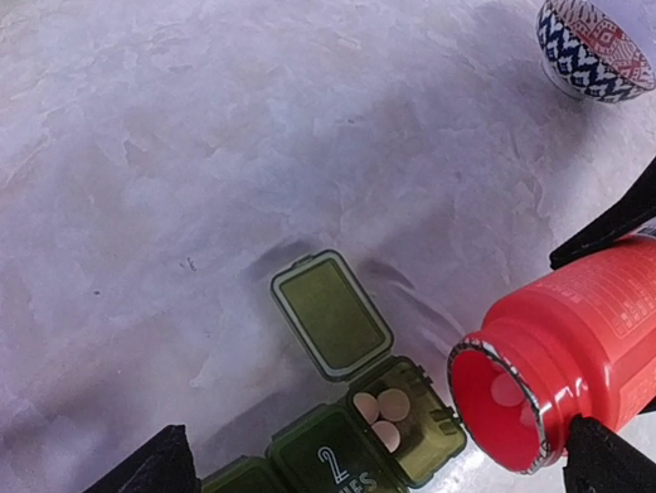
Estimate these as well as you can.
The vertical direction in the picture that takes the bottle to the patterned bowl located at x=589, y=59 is up.
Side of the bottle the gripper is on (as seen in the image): left
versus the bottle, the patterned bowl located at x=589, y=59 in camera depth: farther
